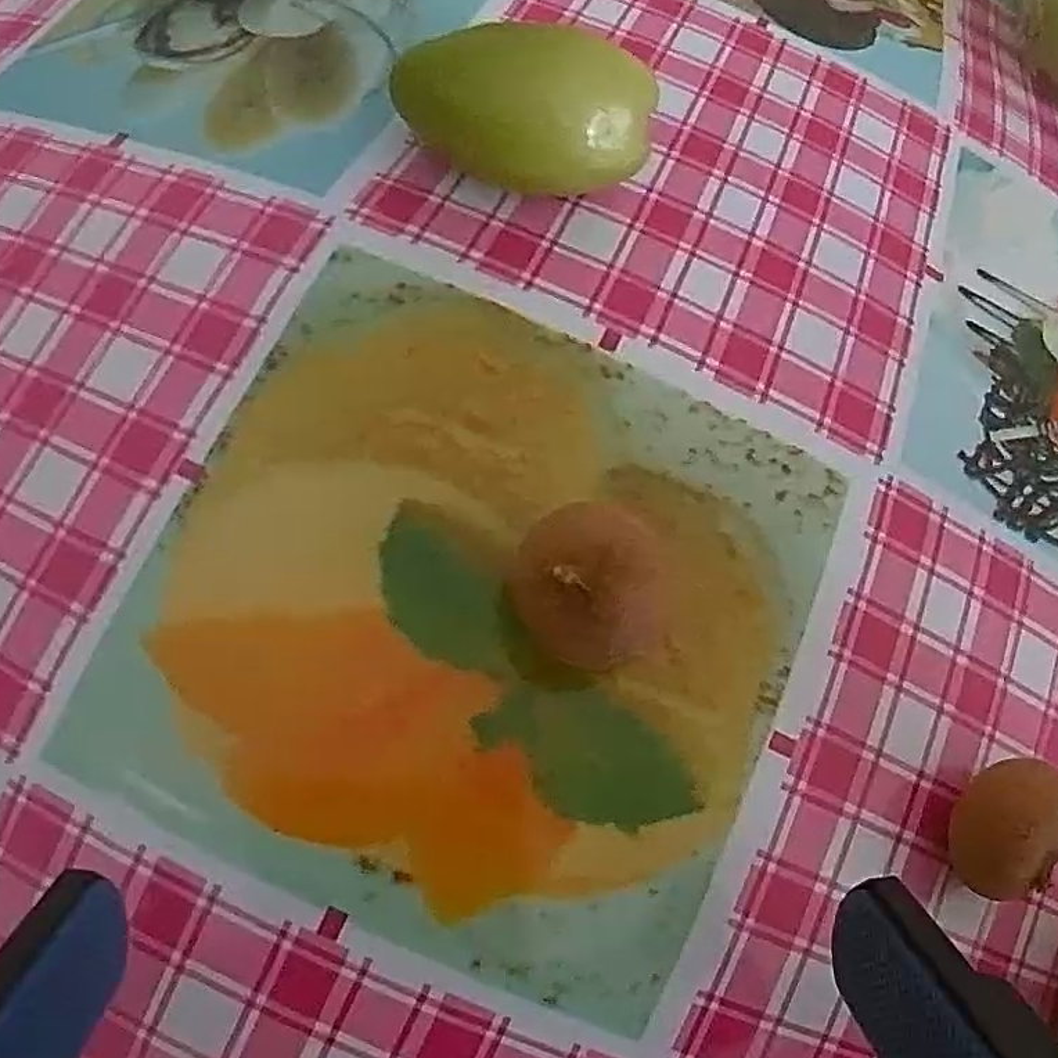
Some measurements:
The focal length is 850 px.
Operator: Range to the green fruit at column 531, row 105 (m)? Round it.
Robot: Estimated at 0.14 meters.
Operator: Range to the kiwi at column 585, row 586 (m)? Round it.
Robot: Estimated at 0.12 meters.
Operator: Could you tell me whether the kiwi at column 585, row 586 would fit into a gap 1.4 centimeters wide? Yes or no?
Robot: No
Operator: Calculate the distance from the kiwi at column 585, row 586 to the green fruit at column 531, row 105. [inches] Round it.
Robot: About 4 inches.
